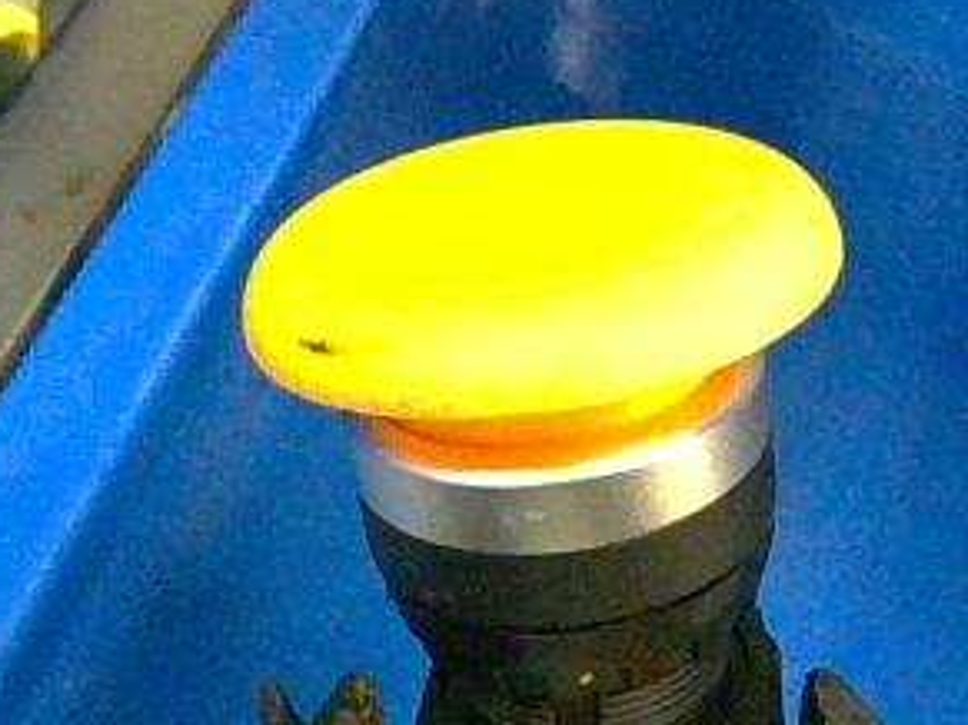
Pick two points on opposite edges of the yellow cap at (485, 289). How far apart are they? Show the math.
Actual span ~ 3.7 cm
Edges: (248, 331), (838, 228)
Span in pixels = sqrt((838 - 248)**2 + (331 - 228)**2) = 599 px
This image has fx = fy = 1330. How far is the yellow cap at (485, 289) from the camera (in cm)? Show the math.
Depth = focal length * actual span / span in pixels = 1330 * 3.7 / 599 = 8.2 cm
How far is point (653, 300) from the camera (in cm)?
7.4
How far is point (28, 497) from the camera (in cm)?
15.1
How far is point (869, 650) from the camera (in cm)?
37.6
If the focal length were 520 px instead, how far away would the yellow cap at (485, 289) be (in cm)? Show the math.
Depth = focal length * actual span / span in pixels = 520 * 3.7 / 599 = 3.2 cm
